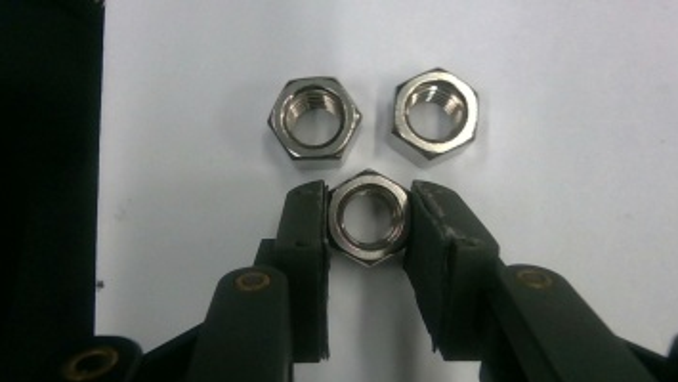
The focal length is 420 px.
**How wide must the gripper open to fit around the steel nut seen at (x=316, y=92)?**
21 mm

